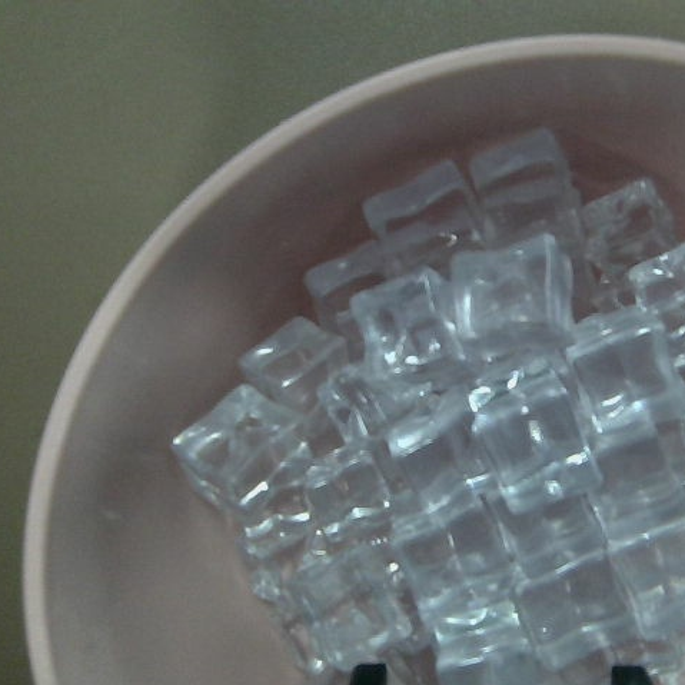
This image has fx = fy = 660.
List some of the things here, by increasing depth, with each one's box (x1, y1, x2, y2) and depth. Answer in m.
1. clear ice cube: [452, 233, 573, 356], 0.149 m
2. clear ice cube: [350, 267, 463, 386], 0.150 m
3. clear ice cube: [472, 359, 601, 513], 0.152 m
4. clear ice cube: [363, 160, 483, 276], 0.153 m
5. clear ice cube: [317, 365, 430, 442], 0.158 m
6. clear ice cube: [582, 177, 678, 279], 0.160 m
7. clear ice cube: [489, 496, 606, 578], 0.162 m
8. clear ice cube: [173, 385, 310, 511], 0.162 m
9. clear ice cube: [390, 492, 512, 626], 0.163 m
10. clear ice cube: [515, 552, 636, 671], 0.164 m
11. clear ice cube: [303, 240, 386, 359], 0.166 m
12. clear ice cube: [305, 439, 390, 541], 0.167 m
13. clear ice cube: [239, 317, 348, 413], 0.168 m
14. clear ice cube: [287, 545, 412, 672], 0.170 m

